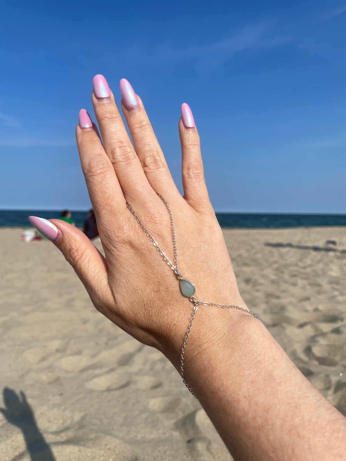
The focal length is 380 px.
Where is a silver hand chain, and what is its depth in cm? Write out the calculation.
Location: (186, 287)
Edge pixels: (158, 195), (194, 395)
Span in pixels = √((194 - 158)² + (395 - 195)²) = 203 px
Real span ≈ 13.0 cm
Distance from the camera = focal length · real span / span in pixels = 380 · 13.0 / 203 = 24.3 cm
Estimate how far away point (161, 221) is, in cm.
26.4
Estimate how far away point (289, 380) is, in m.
0.18
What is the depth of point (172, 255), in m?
0.26
